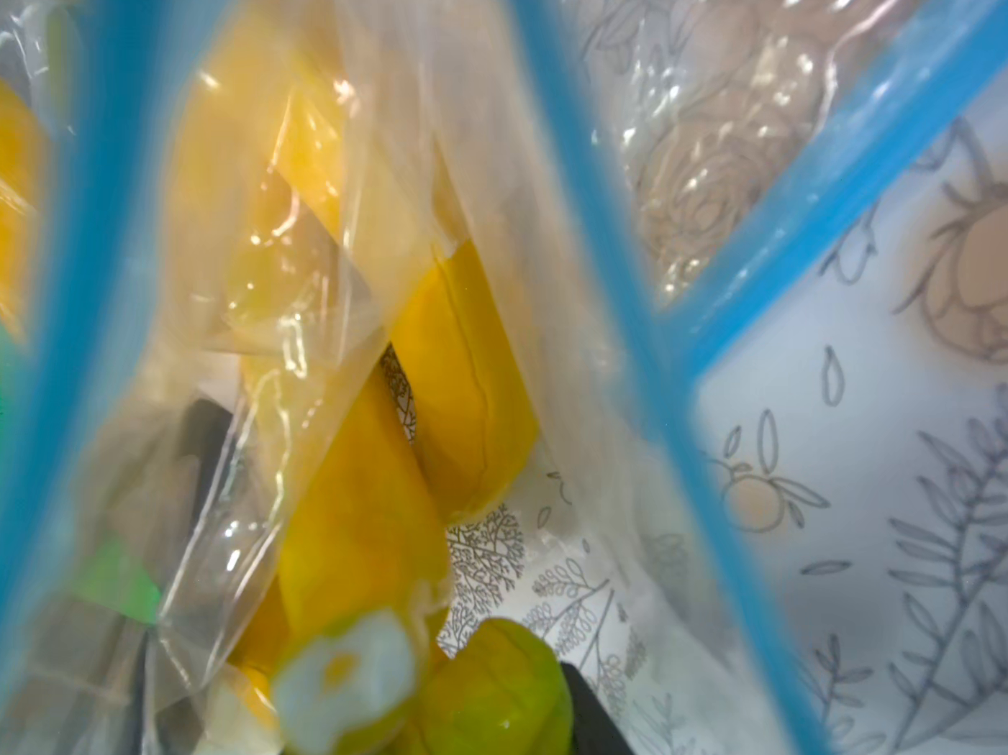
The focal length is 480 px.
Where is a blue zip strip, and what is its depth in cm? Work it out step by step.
Position in the image: (947, 57)
Opposite edges: (827, 124), (889, 184)
Size in pixels = √((889 - 827)² + (184 - 124)²) = 86 px
True size ≈ 1.2 cm
Distance from the camera = focal length × true size / size in pixels = 480 × 1.2 / 86 = 6.7 cm
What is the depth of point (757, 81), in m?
0.076
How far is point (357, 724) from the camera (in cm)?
6.8
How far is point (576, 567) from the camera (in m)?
0.116
